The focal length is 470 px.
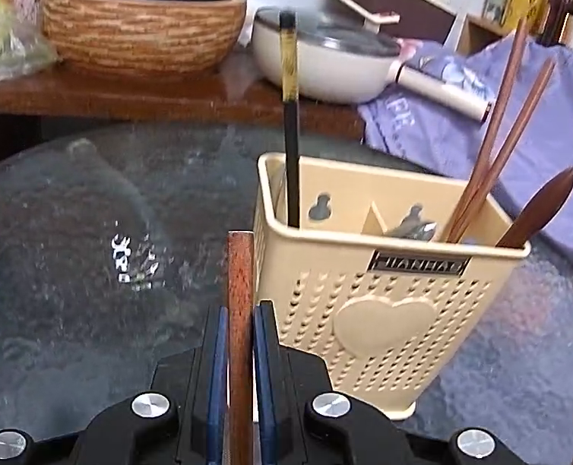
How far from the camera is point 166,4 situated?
631 millimetres

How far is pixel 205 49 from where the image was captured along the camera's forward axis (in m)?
0.726

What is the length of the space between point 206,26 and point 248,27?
367 millimetres

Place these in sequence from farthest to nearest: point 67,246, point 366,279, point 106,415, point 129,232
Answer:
point 129,232 → point 67,246 → point 366,279 → point 106,415

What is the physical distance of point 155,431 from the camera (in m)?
0.075

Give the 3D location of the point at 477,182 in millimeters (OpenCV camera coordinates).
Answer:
(118, -29, 269)

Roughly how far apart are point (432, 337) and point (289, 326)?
0.282 ft

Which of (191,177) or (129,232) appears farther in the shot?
(191,177)

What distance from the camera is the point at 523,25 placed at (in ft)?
0.804

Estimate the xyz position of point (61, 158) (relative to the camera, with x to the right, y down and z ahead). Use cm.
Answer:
(-26.0, -8.4, 49.3)

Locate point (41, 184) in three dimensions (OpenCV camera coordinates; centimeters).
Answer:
(-25.8, -4.8, 44.2)

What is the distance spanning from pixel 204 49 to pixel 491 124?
584 millimetres

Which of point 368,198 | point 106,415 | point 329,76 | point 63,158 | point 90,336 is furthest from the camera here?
point 329,76

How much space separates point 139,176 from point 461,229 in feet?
1.174

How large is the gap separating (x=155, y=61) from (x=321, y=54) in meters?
0.272

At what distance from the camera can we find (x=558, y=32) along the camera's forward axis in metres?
0.924

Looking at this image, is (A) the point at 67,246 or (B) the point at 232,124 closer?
(A) the point at 67,246

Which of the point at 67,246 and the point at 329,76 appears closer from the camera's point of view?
the point at 67,246

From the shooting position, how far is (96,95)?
650 mm

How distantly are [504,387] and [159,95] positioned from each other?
62.4cm

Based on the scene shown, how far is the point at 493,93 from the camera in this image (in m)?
0.824

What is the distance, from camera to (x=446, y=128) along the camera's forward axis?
80.1 cm

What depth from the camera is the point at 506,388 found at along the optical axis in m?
0.350
